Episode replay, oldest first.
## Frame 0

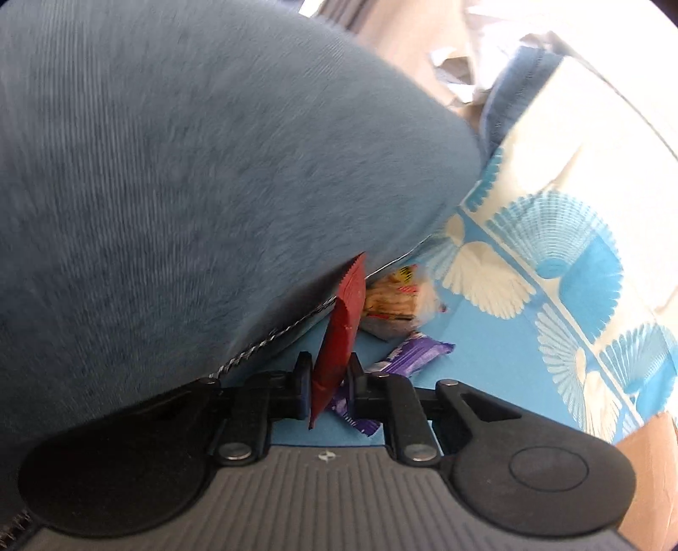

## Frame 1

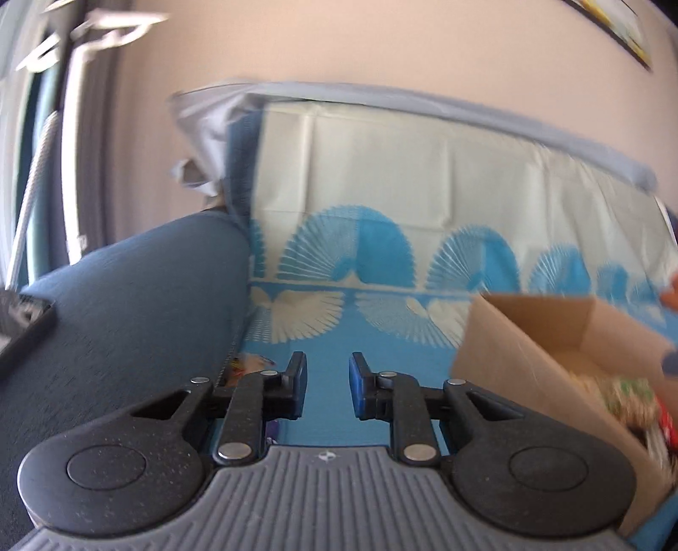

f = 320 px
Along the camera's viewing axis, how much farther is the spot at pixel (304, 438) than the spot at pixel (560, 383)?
9.1 centimetres
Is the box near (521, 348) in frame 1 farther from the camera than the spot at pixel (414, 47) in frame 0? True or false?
false
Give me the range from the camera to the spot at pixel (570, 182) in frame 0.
36.2 centimetres
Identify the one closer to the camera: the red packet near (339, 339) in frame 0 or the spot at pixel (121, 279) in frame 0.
the spot at pixel (121, 279) in frame 0
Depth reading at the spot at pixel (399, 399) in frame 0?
8.6 centimetres
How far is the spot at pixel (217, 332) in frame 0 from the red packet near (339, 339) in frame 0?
5.5 centimetres
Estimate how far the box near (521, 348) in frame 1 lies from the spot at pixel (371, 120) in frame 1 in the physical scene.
54.5 centimetres
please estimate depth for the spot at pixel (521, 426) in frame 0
6.3 centimetres
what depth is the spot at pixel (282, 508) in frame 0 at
4.4 centimetres
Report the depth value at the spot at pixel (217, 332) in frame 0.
8.7 centimetres
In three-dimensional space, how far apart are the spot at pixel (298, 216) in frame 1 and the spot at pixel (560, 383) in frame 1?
51.3 centimetres
